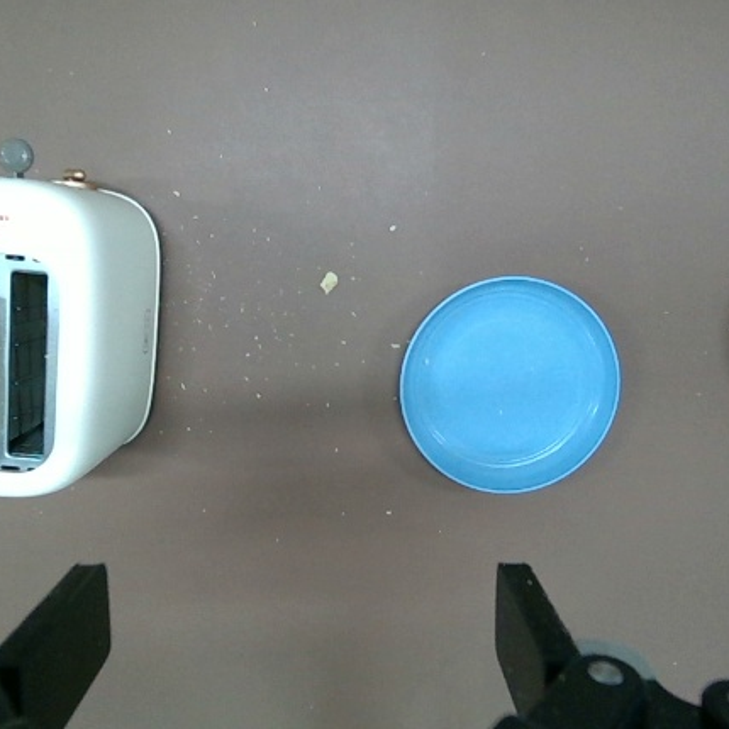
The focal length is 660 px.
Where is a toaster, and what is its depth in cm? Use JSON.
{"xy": [63, 250], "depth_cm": 43.5}
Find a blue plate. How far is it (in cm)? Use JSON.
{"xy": [512, 365], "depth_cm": 60.4}
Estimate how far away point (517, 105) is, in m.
0.58
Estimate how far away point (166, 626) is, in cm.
63.9
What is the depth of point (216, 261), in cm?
59.6
